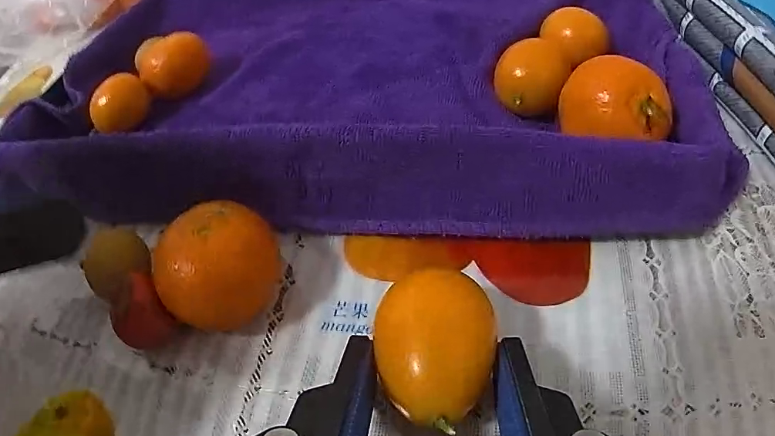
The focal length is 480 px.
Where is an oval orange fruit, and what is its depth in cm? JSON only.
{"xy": [436, 333], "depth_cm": 10.4}
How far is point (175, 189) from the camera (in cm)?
15.7
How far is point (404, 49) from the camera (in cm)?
23.5
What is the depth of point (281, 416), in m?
0.121
